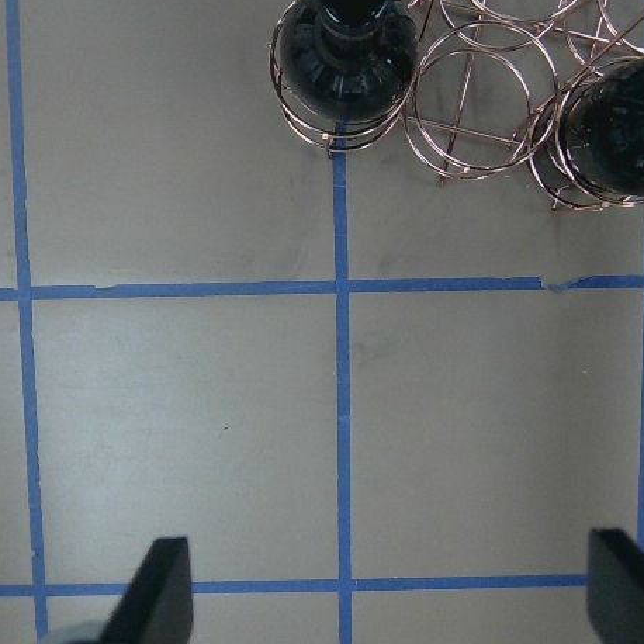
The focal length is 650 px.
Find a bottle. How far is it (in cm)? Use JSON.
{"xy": [348, 35], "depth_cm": 24.5}
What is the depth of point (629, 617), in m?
0.12
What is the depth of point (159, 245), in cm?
49.5
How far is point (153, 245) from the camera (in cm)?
49.5
